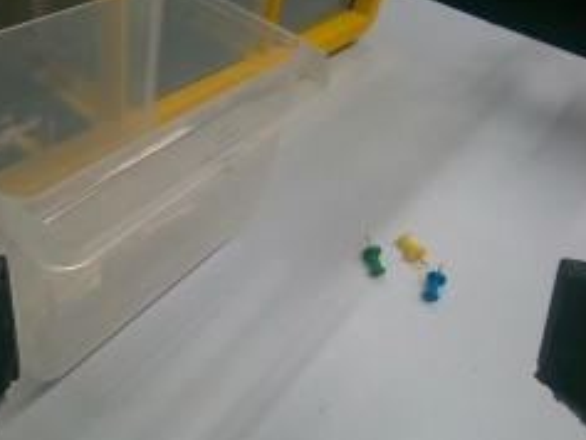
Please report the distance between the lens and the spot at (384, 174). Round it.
32 centimetres, roughly.

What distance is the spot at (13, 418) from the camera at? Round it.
It's roughly 17 centimetres from the lens.

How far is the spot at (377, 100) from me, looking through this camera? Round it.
Its depth is about 38 centimetres.

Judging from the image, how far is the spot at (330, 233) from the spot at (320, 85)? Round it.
Just about 11 centimetres.

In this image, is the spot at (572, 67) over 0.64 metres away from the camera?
nope

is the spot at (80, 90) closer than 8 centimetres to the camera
nope

